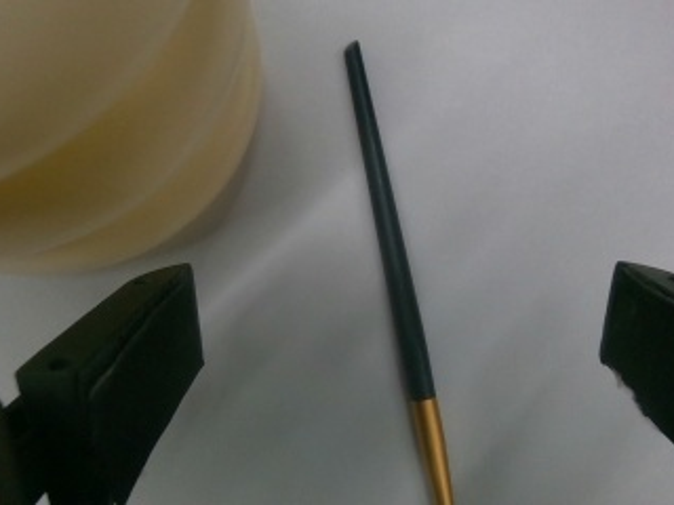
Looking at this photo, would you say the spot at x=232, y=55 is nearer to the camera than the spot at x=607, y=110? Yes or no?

Yes

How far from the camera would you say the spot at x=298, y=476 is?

Around 12.6 centimeters

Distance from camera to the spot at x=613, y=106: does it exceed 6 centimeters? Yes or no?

Yes

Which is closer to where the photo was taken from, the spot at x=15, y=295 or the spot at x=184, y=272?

The spot at x=184, y=272

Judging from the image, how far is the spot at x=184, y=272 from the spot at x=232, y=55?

Around 5.5 centimeters

